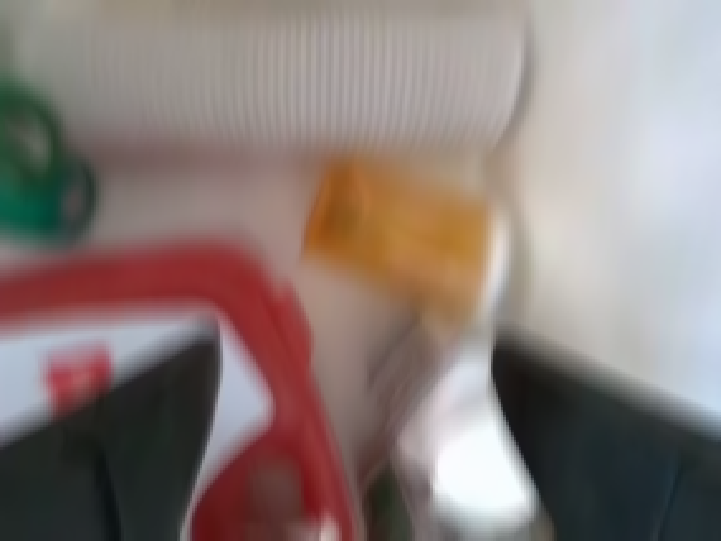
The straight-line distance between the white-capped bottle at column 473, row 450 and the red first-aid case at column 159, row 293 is 98 millimetres.
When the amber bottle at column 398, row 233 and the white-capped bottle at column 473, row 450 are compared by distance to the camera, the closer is the white-capped bottle.
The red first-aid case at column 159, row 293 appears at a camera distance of 121 millimetres.
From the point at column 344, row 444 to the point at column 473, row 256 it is 106 millimetres.
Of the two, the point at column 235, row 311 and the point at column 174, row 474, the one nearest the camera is the point at column 174, row 474.
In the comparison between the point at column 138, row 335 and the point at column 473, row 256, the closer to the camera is the point at column 138, row 335.
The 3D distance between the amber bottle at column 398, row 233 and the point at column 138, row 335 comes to 95 millimetres.
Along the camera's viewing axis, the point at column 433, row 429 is 146 millimetres out.
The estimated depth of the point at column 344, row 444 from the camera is 219 millimetres.
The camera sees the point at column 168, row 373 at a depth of 78 millimetres.
